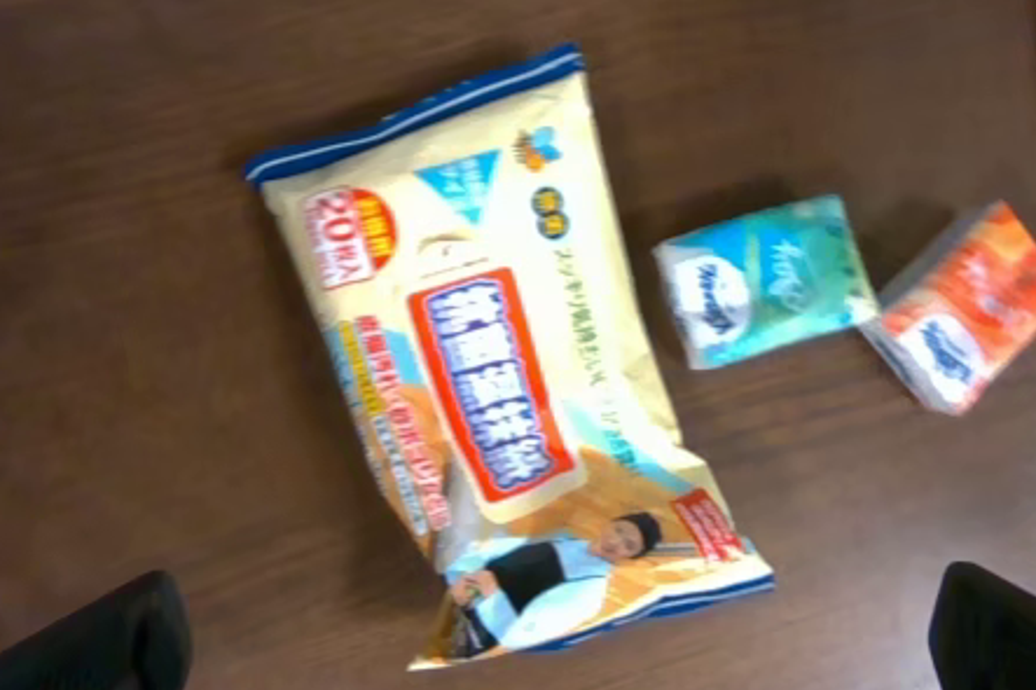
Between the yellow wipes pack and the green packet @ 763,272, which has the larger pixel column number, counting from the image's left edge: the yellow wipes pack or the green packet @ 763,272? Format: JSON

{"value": "the green packet"}

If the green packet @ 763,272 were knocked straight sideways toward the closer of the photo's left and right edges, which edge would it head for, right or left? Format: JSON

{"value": "right"}

